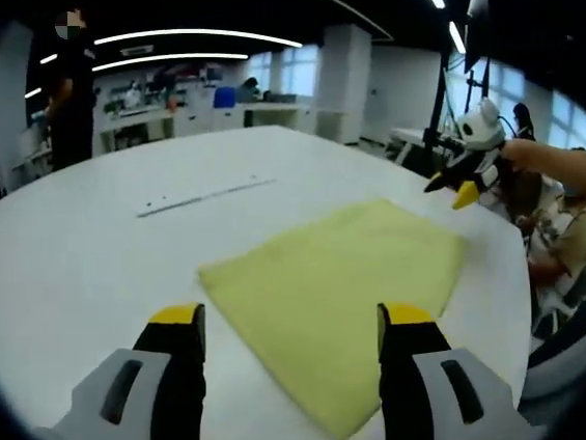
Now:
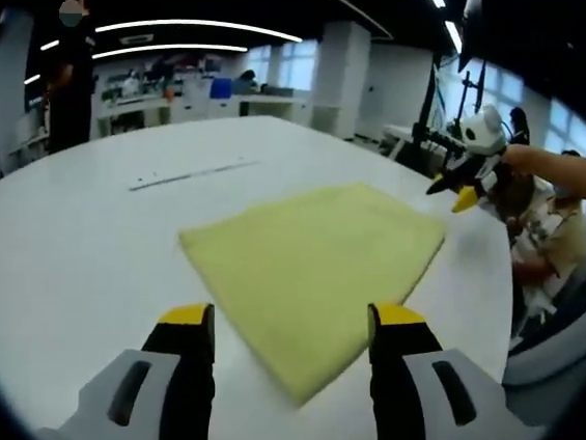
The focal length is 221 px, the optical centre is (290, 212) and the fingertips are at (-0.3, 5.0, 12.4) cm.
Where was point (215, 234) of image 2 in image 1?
[236, 268]
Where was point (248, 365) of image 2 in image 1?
[269, 392]
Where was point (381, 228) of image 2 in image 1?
[405, 250]
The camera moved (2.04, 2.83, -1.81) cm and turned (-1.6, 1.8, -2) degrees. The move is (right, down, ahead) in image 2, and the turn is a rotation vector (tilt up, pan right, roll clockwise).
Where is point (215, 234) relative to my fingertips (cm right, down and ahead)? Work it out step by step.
Match in image 1: (236, 268)
Lens distortion: too large to triangulate
Depth by eye ~ 25.2 cm
Right of the camera ~ -9.0 cm
Down from the camera ~ 2.6 cm
Offset = (right, down, depth) - fingertips = (-9.0, 2.6, 25.2) - (-0.3, 5.0, 12.4) = (-8.7, -2.4, 12.8) cm
Between the fingers? no
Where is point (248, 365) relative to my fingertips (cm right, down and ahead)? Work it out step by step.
Match in image 1: (269, 392)
Lens distortion: too large to triangulate
Depth by eye ~ 13.2 cm
Right of the camera ~ -3.1 cm
Down from the camera ~ 11.3 cm
Offset = (right, down, depth) - fingertips = (-3.1, 11.3, 13.2) - (-0.3, 5.0, 12.4) = (-2.8, 6.3, 0.8) cm
Between the fingers? no
